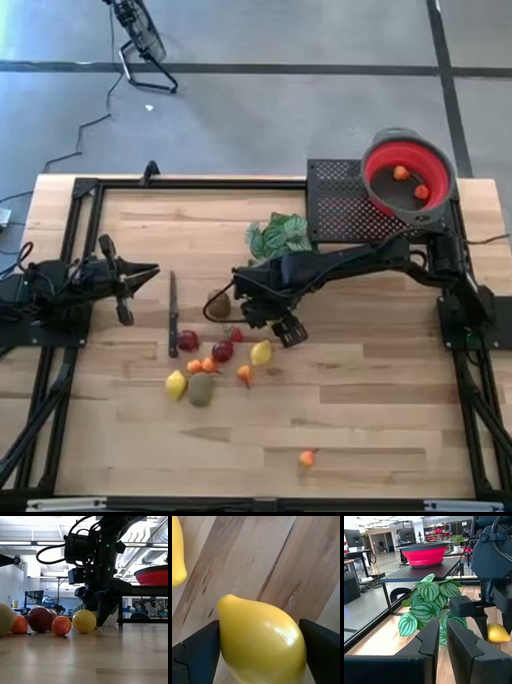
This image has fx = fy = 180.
### Order pixel (186, 608) and the yellow lemon @ (262, 644) by distance to the camera: which is closest?
The yellow lemon @ (262, 644).

### Range to pixel (254, 636) in cm?
Approx. 8.2 cm.

### What's the z-distance of pixel (195, 564) from the camera in cm?
Approx. 10.8 cm.

### Where along the depth axis is pixel (308, 627), counting from the camera in cm?
Approx. 9.4 cm.

### Give the 3D distance separating the yellow lemon @ (262, 644) and pixel (201, 533). Report lengths in cm.
Approx. 7.4 cm.

### Which sits further from the lens, pixel (201, 533) or pixel (254, 656)?
Pixel (201, 533).

### How far back from the lens is pixel (330, 642) in cm?
Approx. 7.6 cm.

### How far is it from pixel (186, 608) over to pixel (254, 656) in cm?
Approx. 5.9 cm.

